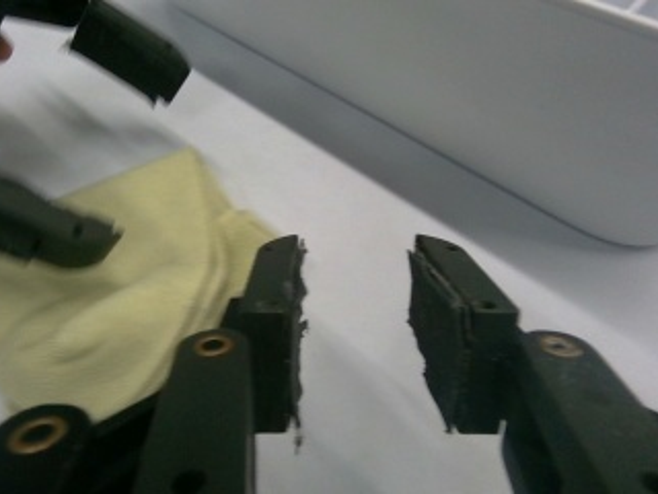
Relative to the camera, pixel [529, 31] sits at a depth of 12.2 cm.
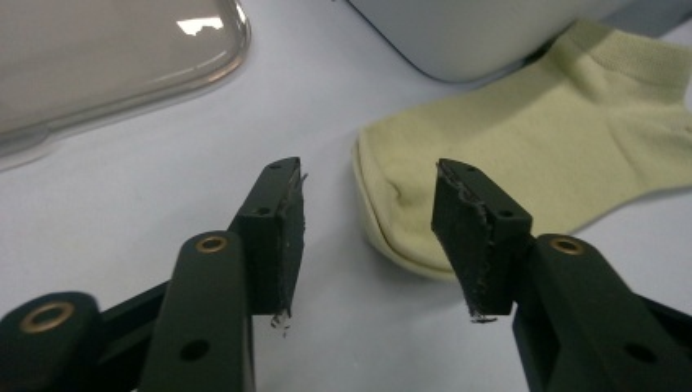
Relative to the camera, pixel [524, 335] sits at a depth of 7.2 cm.
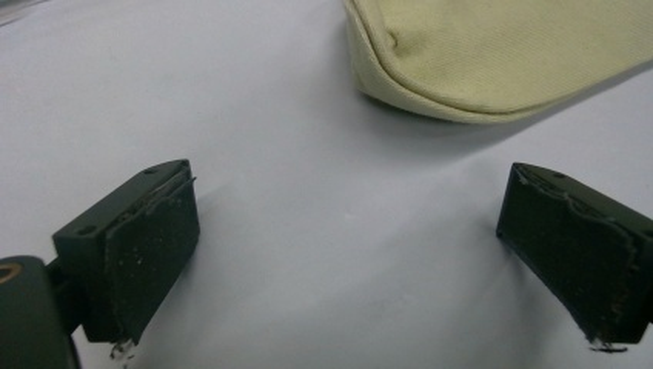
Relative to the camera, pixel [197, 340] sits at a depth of 8.4 cm.
